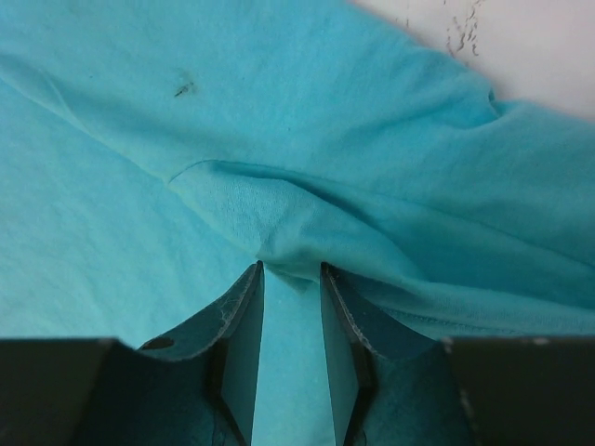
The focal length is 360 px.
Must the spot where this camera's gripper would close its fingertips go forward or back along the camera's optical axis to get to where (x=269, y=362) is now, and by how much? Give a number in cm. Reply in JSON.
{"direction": "forward", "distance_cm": 3.1}

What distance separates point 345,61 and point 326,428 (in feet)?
0.54

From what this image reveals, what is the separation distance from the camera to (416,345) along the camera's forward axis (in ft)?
0.23

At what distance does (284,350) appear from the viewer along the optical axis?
17.4cm

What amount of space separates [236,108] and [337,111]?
0.140ft

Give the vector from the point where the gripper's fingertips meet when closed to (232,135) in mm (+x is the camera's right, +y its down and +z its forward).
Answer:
(-24, -57, 2)

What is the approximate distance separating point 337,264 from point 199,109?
0.09 metres

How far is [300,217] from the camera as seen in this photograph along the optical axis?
135 millimetres

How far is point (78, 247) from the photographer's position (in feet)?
0.67

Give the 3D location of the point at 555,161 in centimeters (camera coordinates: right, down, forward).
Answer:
(7.8, -1.9, 10.8)

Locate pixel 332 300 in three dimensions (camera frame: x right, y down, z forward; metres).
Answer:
(0.011, 0.023, 0.109)

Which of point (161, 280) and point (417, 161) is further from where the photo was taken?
point (161, 280)

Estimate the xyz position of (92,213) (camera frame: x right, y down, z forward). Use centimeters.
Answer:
(-10.9, -0.6, 19.4)

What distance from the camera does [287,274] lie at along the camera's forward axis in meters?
0.16

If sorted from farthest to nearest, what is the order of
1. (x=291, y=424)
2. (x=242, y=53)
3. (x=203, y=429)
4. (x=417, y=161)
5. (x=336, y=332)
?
(x=291, y=424)
(x=242, y=53)
(x=417, y=161)
(x=336, y=332)
(x=203, y=429)

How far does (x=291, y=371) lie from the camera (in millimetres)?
176

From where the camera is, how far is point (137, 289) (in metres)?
0.20

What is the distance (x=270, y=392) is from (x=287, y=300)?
55 mm

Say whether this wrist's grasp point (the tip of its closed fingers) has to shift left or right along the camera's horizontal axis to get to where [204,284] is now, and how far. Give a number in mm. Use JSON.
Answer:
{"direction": "left", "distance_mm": 43}

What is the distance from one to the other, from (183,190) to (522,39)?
0.13m

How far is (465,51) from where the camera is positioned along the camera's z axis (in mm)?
121

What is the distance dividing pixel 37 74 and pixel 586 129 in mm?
228

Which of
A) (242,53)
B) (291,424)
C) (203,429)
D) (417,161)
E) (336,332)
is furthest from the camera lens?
(291,424)

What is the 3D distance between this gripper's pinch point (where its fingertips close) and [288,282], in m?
0.02

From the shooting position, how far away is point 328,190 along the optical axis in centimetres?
13.8

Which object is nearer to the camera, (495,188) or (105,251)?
(495,188)

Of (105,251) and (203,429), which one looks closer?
(203,429)
